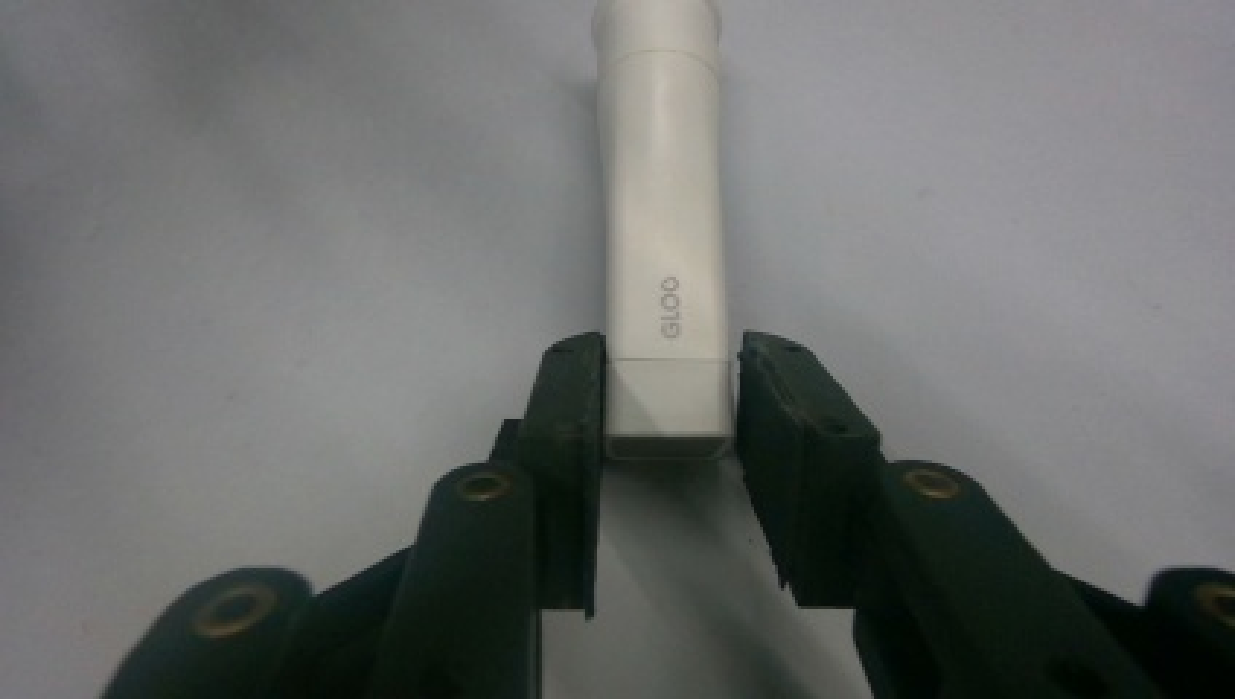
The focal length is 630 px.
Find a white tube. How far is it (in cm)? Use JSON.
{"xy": [665, 249], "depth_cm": 8.9}
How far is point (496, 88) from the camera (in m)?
0.139
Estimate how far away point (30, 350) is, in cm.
11.9
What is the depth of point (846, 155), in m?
0.128
